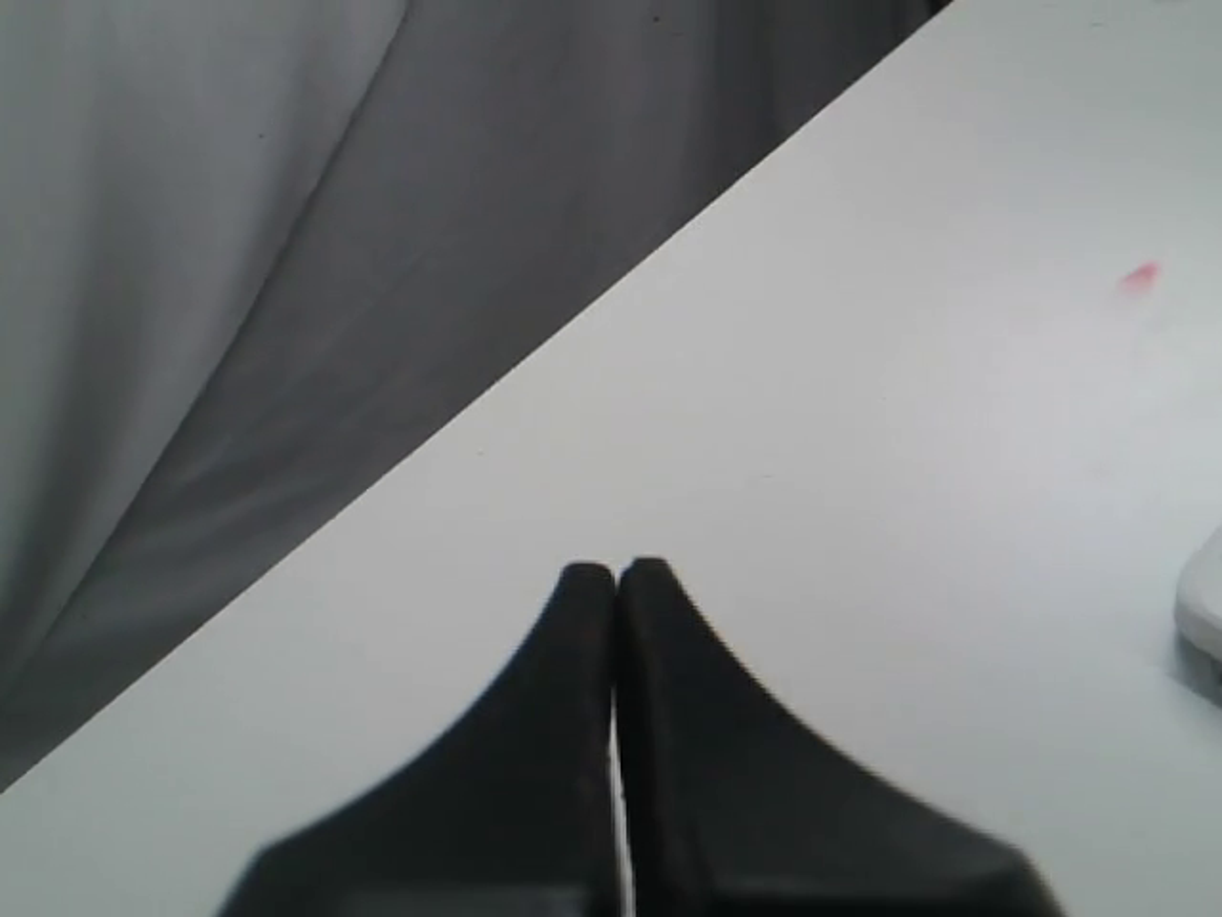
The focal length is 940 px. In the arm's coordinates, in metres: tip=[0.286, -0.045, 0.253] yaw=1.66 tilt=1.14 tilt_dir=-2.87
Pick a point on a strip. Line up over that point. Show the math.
Strip: pixel (1203, 591)
Going straight down, the gripper lands: below the picture
Error right in the picture: about 0.132 m
Error up in the picture: about 0.130 m
Picture right, in the arm's axes = (cos(yaw), sin(yaw)) = (cos(1.66), sin(1.66)) = (-0.089, 0.996)
Picture up, in the arm's axes = (-sin(yaw), cos(yaw)) = (-0.996, -0.089)
Move = error right * picture right + error up * picture up = 0.132 * (-0.089, 0.996) + 0.130 * (-0.996, -0.089) = (-0.141, 0.120) m
Goal = tip + move = (0.286, -0.045) + (-0.141, 0.120) = (0.145, 0.075) m
Length of the move = sqrt((-0.141)^2 + 0.120^2) = 0.185 m
Already lined up (within 0.02 m)? 0.185 >= 0.02, so no
